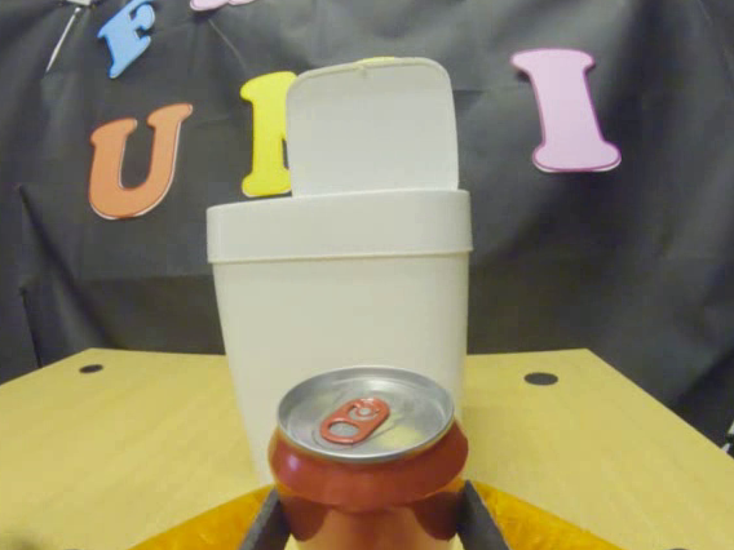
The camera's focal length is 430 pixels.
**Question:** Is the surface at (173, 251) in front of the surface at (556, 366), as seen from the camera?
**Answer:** No.

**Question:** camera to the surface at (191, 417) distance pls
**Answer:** Estimated at 51.2 cm.

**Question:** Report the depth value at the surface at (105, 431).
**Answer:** Approximately 44.8 cm.

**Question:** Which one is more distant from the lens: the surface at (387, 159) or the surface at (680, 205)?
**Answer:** It's the surface at (680, 205).

